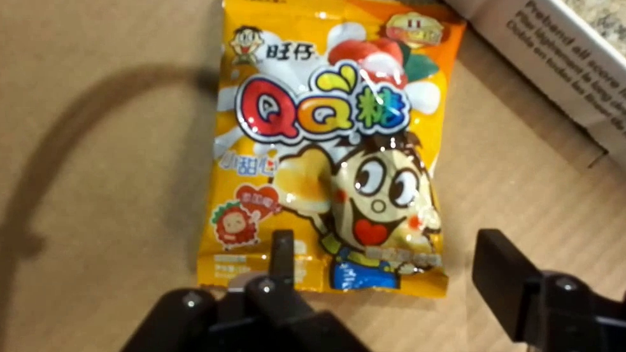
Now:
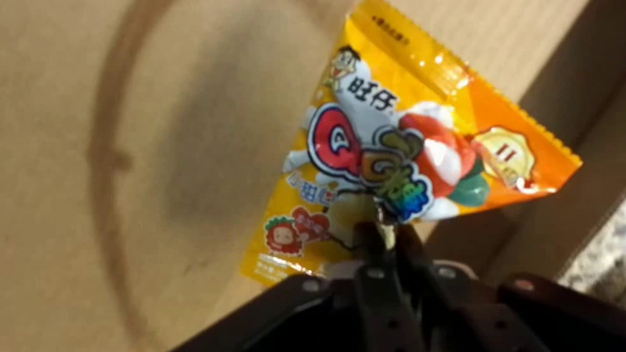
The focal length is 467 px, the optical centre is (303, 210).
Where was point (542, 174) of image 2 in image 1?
moved
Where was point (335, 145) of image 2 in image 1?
moved
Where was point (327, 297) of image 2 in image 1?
on the gripper
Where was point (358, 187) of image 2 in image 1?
moved
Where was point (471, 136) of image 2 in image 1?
moved
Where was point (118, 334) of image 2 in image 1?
out of view
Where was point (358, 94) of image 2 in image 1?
moved
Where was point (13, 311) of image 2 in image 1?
out of view
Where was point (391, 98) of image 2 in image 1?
moved
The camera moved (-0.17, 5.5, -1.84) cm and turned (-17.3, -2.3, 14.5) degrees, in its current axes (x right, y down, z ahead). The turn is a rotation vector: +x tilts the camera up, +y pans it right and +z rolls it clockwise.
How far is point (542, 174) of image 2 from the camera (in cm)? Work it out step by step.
Match in image 1: it moved, so can't triangulate
Depth ~ 13.7 cm
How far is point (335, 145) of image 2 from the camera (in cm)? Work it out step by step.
Match in image 1: it moved, so can't triangulate
Depth ~ 14.7 cm
